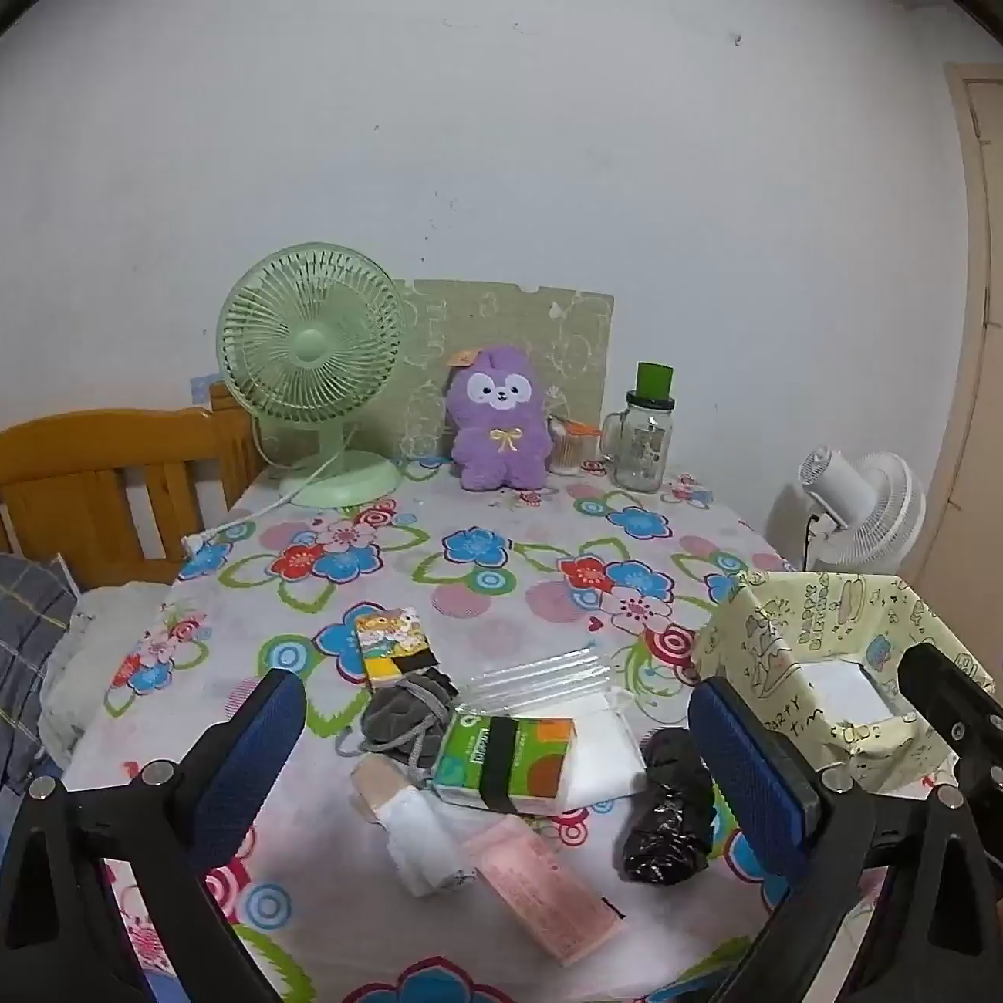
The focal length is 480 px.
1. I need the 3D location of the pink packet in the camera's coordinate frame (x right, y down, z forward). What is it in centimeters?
(3.5, 19.0, 18.1)
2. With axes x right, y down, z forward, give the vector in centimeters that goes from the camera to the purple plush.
(0.1, -19.7, 64.5)
